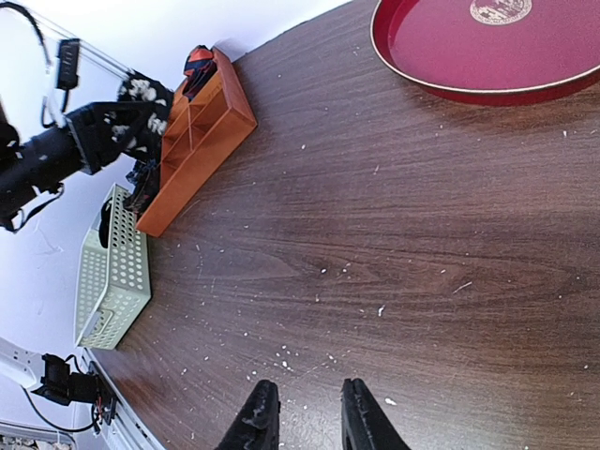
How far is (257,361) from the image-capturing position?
0.286 m

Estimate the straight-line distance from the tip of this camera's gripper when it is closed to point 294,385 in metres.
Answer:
0.179

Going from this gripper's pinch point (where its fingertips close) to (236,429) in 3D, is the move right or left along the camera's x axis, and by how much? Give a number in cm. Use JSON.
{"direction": "left", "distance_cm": 1.8}

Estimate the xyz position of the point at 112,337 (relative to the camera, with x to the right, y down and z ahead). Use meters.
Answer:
(-0.349, 0.208, 0.484)

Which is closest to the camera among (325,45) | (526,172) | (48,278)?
(526,172)

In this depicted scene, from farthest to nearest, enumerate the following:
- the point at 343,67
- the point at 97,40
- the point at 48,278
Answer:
the point at 97,40 → the point at 48,278 → the point at 343,67

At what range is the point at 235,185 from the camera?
1.370 ft

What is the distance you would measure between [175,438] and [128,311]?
22.9 centimetres

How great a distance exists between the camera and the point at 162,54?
0.674m

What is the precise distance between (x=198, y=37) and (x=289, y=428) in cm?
73.4

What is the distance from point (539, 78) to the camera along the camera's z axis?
193mm

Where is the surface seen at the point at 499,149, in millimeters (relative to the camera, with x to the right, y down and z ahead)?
(149, -56, 209)

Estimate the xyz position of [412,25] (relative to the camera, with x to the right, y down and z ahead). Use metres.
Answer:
(0.126, -0.230, 0.307)

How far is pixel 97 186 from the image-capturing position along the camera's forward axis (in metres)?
0.710

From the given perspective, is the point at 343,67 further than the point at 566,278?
Yes

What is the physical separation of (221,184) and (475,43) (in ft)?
1.203

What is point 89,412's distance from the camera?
520 mm

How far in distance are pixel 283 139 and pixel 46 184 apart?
277mm

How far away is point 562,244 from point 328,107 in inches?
11.08

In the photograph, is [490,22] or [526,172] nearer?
[526,172]

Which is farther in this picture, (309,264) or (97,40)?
(97,40)

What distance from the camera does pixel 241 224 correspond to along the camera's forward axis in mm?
379

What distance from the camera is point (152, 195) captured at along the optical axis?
1.557 feet

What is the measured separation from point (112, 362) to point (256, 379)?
1.384 ft

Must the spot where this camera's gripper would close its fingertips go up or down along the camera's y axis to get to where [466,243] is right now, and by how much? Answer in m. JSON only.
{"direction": "up", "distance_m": 0.041}

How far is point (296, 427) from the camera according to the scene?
23.2 centimetres

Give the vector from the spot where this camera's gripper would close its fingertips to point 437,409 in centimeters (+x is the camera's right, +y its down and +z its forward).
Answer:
(8.6, 6.8, 8.2)
